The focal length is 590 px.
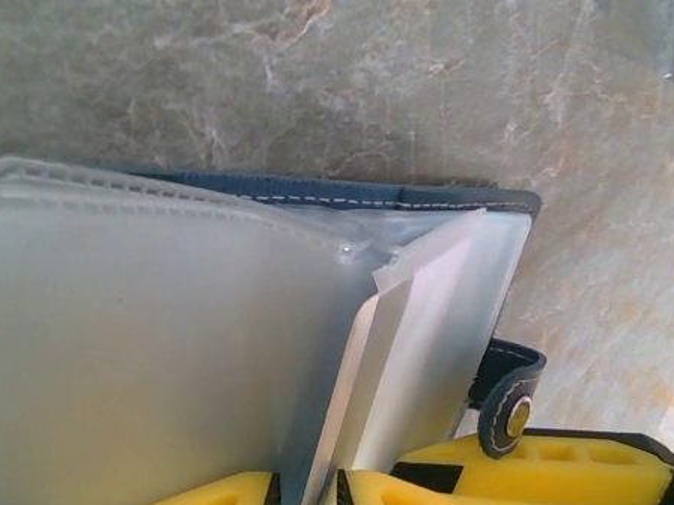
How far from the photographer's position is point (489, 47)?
4.63 inches

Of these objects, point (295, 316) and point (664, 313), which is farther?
point (664, 313)

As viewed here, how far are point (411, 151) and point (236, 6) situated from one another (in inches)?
1.85

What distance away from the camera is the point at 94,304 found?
6.5 cm

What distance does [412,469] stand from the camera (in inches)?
5.42

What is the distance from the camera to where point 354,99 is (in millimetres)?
94

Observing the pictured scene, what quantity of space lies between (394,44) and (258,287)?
45 millimetres

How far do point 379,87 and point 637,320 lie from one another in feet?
0.907

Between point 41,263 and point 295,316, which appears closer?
point 41,263

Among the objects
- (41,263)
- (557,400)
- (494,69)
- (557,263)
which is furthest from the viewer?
(557,400)

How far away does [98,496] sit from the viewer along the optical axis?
0.072 meters

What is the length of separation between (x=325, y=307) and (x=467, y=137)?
0.175 feet

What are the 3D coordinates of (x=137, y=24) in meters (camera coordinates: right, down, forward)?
(-0.022, -0.025, 0.063)

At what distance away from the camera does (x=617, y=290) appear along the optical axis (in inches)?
10.36

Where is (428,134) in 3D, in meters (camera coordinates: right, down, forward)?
(0.017, -0.022, 0.112)

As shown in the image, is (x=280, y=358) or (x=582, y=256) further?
(x=582, y=256)

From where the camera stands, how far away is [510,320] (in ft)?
0.591

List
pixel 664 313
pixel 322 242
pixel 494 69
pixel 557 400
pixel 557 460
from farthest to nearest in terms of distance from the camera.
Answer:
pixel 664 313, pixel 557 400, pixel 557 460, pixel 494 69, pixel 322 242

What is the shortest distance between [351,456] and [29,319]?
7.0 cm

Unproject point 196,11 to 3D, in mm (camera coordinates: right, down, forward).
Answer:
(-16, -28, 68)

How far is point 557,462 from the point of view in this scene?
13.7cm

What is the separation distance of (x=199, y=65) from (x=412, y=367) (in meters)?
0.077

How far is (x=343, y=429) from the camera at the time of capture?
103mm
